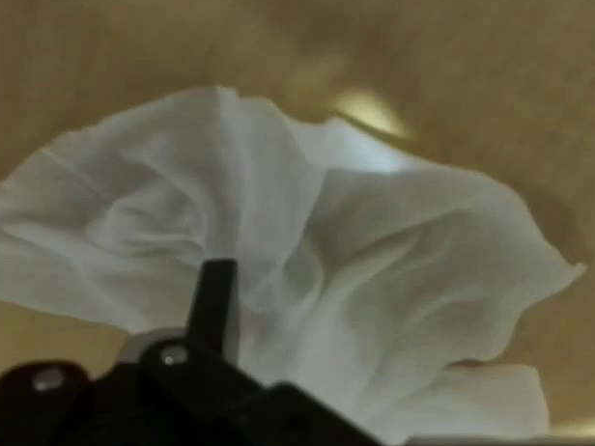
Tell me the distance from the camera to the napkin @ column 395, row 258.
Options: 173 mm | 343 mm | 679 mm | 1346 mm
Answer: 173 mm
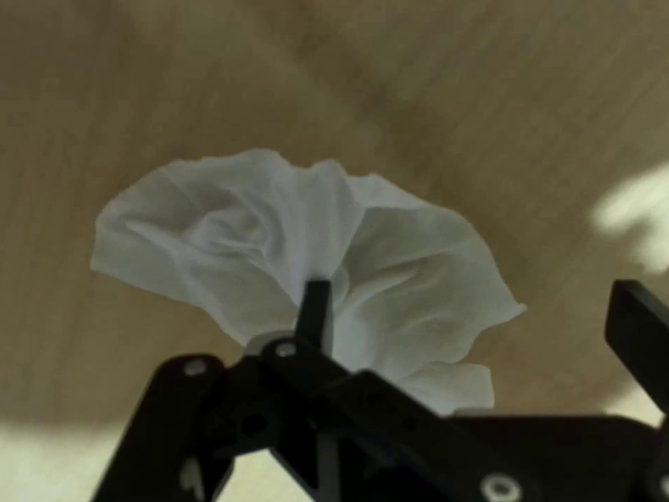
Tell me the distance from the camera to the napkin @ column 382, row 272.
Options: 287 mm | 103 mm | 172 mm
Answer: 172 mm
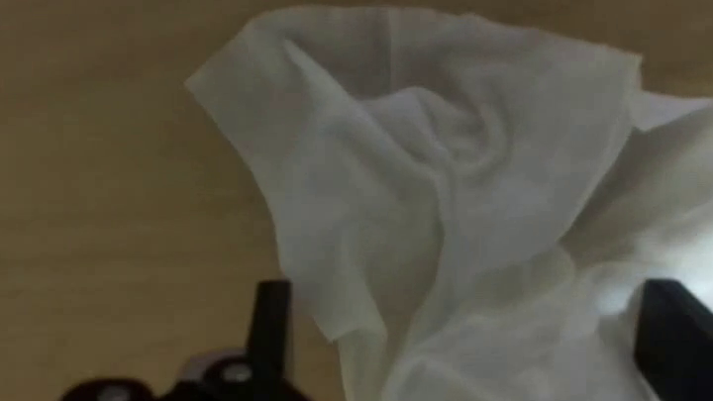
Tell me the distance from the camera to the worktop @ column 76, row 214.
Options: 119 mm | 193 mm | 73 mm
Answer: 193 mm
